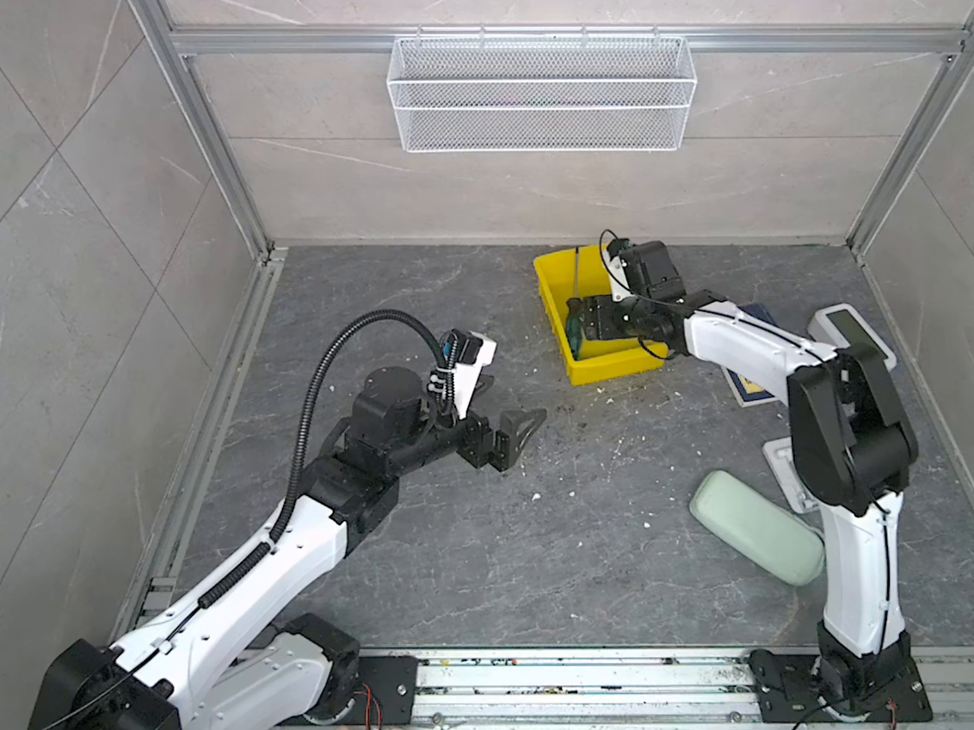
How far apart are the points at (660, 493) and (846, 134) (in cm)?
70.0
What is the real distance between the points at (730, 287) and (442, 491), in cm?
63.8
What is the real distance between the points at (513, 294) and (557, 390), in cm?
21.9
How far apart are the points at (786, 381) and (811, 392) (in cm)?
2.4
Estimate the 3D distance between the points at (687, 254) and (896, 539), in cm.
69.4
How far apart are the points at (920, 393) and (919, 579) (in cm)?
35.4
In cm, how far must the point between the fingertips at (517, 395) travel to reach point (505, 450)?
10.4
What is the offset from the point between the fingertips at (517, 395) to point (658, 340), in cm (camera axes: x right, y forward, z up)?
17.2, -1.3, 6.9
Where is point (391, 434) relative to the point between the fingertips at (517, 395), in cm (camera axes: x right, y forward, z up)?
-11.9, -16.2, -1.3
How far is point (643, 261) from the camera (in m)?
0.798
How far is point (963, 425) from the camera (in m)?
1.002
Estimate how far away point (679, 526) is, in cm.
88.1
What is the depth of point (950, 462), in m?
0.997
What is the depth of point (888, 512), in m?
0.586
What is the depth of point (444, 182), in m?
1.182
